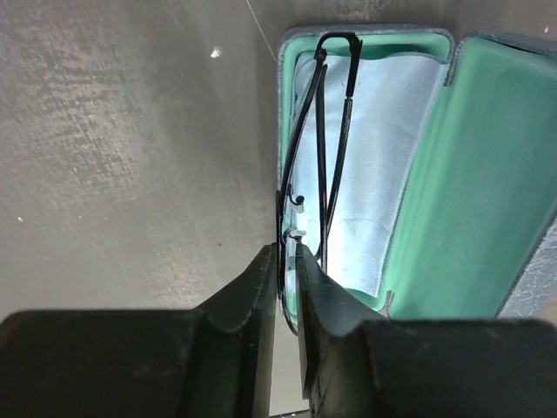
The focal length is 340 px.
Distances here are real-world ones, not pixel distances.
The distance separating pixel (283, 399) and pixel (223, 202) is roughly 8.7 inches.
The range from the camera to pixel (393, 326) is 1.3 inches.
The distance between the lens and pixel (139, 233) is 7.2 inches.
With pixel (473, 177) set to zero depth, pixel (223, 202) sits at 1.7 inches.
The distance from pixel (139, 233) to pixel (226, 314) is 5.0 inches.
The vector from pixel (452, 118) to pixel (393, 326) has a length of 5.0 inches.
